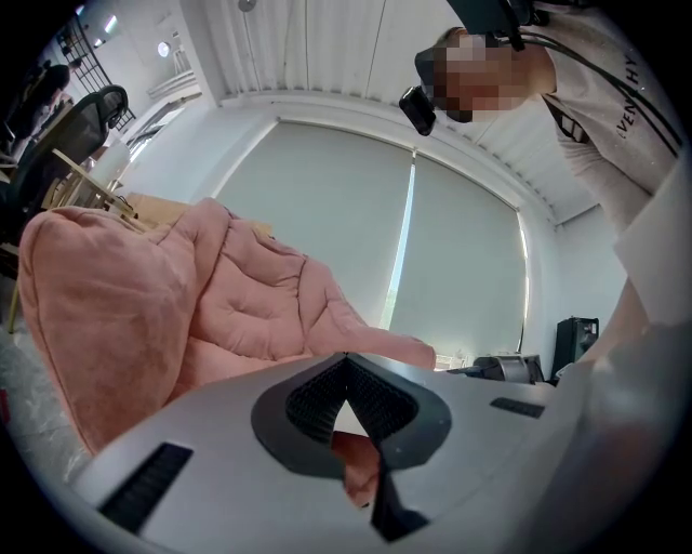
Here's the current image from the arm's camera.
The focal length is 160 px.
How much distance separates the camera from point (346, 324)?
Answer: Roughly 480 mm from the viewpoint.
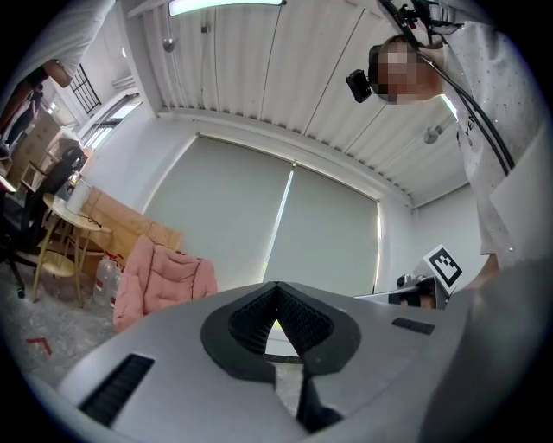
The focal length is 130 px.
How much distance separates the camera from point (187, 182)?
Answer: Roughly 1542 mm from the viewpoint.
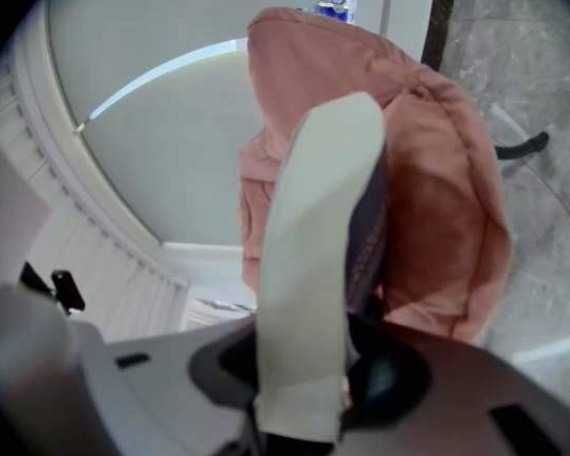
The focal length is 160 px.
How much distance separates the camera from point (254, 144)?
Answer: Roughly 499 mm from the viewpoint.
